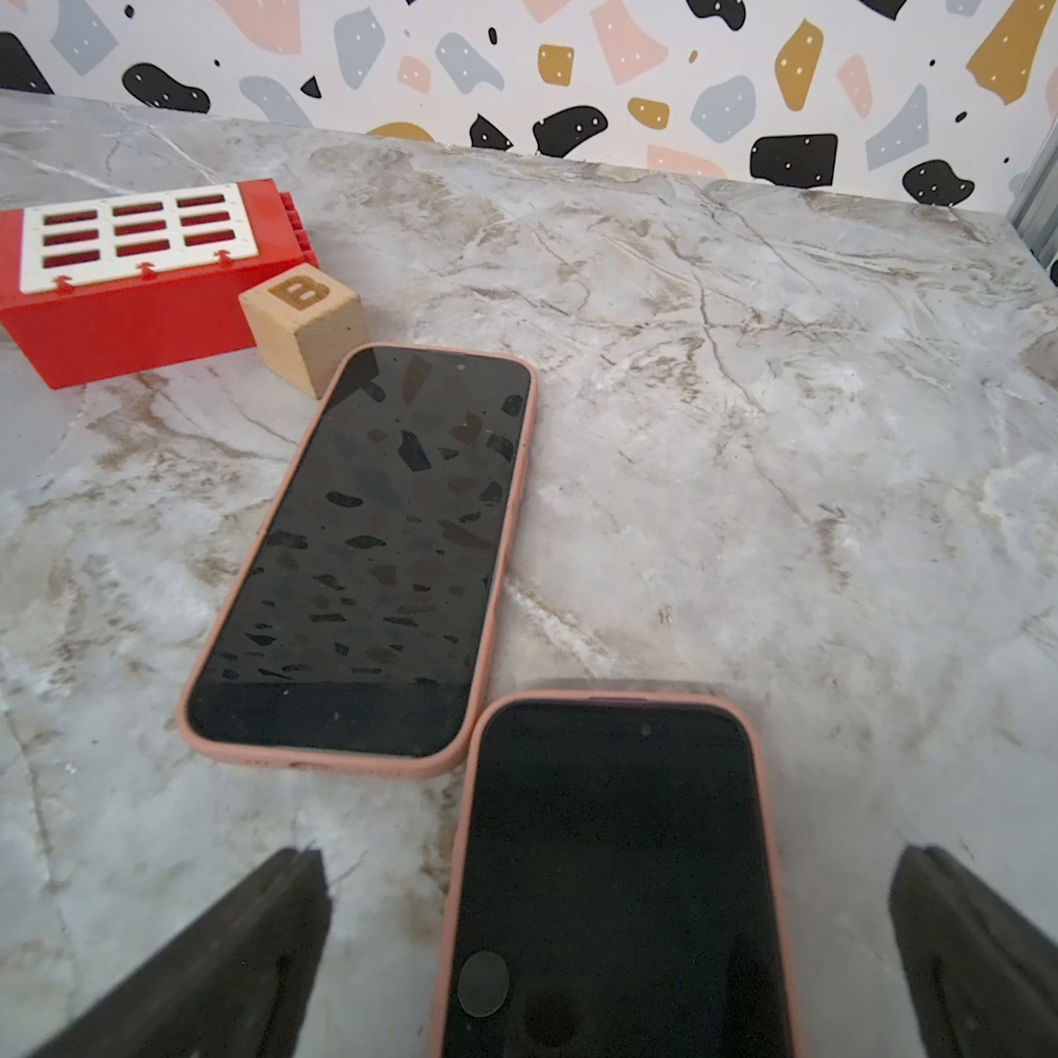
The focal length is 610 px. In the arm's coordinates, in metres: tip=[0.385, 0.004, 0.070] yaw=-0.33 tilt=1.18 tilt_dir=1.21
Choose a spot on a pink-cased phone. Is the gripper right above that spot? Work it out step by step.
Pink-cased phone: pixel (227, 751)
Where the gripper would land: (597, 937)
Offset right in the image ≈ -0.090 m
Offset up in the image ≈ 0.032 m
Image right, in the arm's axes = (cos(yaw), sin(yaw)) = (cos(-0.33), sin(-0.33)) = (0.946, -0.324)
Image up, in the arm's axes = (-sin(yaw), cos(yaw)) = (0.324, 0.946)
Move = offset right × image right + offset up × image up = -0.090 × (0.946, -0.324) + 0.032 × (0.324, 0.946) = (-0.075, 0.059) m
New position = tip + move = (0.385, 0.004) + (-0.075, 0.059) = (0.310, 0.063) m
Distance to move = √((-0.075)² + 0.059²) = 0.095 m
Lined up (within 0.02 m)? 0.095 ≥ 0.02, so no
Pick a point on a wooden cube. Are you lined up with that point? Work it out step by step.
Wooden cube: pixel (299, 309)
Where the gripper would land: (597, 937)
Offset right in the image ≈ -0.112 m
Offset up in the image ≈ 0.170 m
Image right, in the arm's axes = (cos(yaw), sin(yaw)) = (cos(-0.33), sin(-0.33)) = (0.946, -0.324)
Image up, in the arm's axes = (-sin(yaw), cos(yaw)) = (0.324, 0.946)
Move = offset right × image right + offset up × image up = -0.112 × (0.946, -0.324) + 0.170 × (0.324, 0.946) = (-0.051, 0.197) m
New position = tip + move = (0.385, 0.004) + (-0.051, 0.197) = (0.334, 0.201) m
Distance to move = √((-0.051)² + 0.197²) = 0.203 m
Lined up (within 0.02 m)? 0.203 ≥ 0.02, so no
